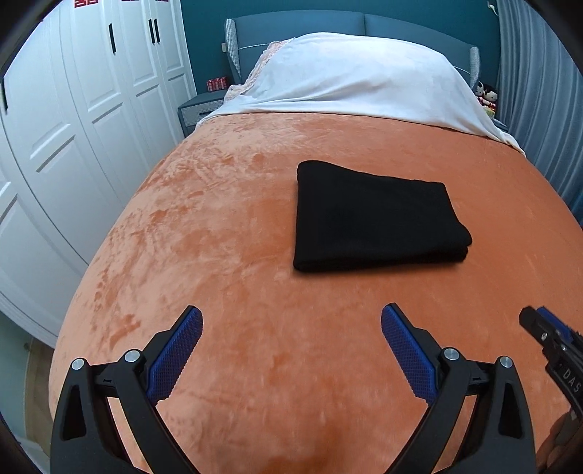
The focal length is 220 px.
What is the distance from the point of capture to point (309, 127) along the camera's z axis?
2.267 ft

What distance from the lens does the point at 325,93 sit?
0.788 meters

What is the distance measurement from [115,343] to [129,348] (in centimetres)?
3.3

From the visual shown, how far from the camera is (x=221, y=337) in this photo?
26.1 centimetres

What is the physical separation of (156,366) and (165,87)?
1.832 meters

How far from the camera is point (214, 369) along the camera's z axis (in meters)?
0.232

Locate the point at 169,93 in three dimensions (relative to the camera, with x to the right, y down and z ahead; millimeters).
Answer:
(-922, -1121, 1206)

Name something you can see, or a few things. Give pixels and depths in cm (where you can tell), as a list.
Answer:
- orange bedspread (226, 233): 38.1 cm
- white sheet (357, 84): 73.4 cm
- blue headboard (299, 26)
- black pants (371, 218): 31.9 cm

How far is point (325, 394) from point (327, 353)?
0.168ft

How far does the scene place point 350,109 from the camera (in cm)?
77.6

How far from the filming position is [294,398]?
208mm

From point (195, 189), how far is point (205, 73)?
66.09 inches

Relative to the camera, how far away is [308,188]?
366 mm

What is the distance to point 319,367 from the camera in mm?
232

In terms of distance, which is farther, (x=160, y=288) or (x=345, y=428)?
(x=160, y=288)

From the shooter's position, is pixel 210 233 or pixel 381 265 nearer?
pixel 381 265

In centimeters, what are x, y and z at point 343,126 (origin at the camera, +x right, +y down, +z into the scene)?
(17.6, -40.7, 69.2)

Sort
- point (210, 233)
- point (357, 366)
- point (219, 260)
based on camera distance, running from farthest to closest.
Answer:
point (210, 233), point (219, 260), point (357, 366)
